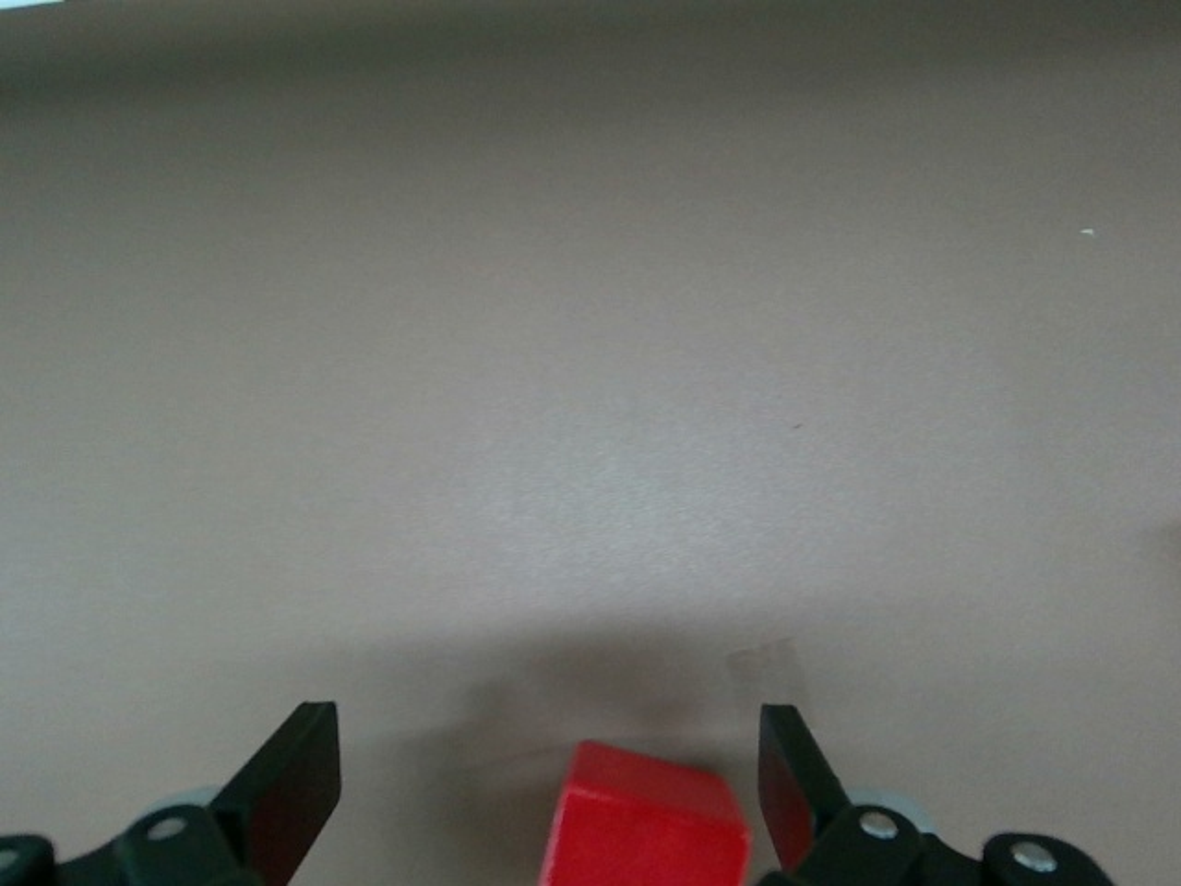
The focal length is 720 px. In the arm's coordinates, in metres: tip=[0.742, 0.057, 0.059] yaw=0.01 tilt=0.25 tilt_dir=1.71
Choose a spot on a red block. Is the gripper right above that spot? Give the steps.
Red block: pixel (641, 820)
Where the gripper would land: (572, 677)
Offset right in the image ≈ 0.021 m
Offset up in the image ≈ -0.028 m
Image right, in the arm's axes = (cos(yaw), sin(yaw)) = (cos(0.01), sin(0.01)) = (1.000, 0.010)
Image up, in the arm's axes = (-sin(yaw), cos(yaw)) = (-0.010, 1.000)
Move = offset right × image right + offset up × image up = 0.021 × (1.000, 0.010) + (-0.028) × (-0.010, 1.000) = (0.021, -0.028) m
Goal = tip + move = (0.742, 0.057) + (0.021, -0.028) = (0.763, 0.029) m
Length of the move = √(0.021² + (-0.028)²) = 0.035 m
Lined up (within 0.02 m)? 0.035 ≥ 0.02, so no
